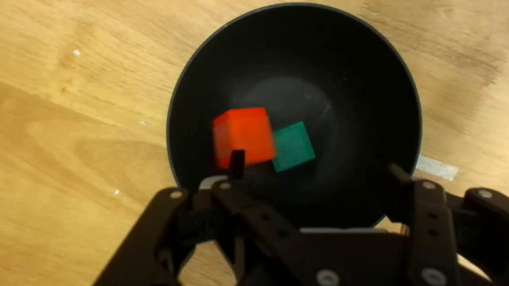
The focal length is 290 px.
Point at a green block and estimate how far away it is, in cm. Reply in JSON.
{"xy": [294, 146], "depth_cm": 24.1}
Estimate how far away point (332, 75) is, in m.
0.242
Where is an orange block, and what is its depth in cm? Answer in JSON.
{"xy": [251, 134], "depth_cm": 20.6}
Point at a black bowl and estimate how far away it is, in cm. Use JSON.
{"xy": [367, 71], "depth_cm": 22.2}
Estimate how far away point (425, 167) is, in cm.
26.5
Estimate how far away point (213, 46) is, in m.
0.191
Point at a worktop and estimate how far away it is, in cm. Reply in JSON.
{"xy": [76, 139], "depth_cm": 27.0}
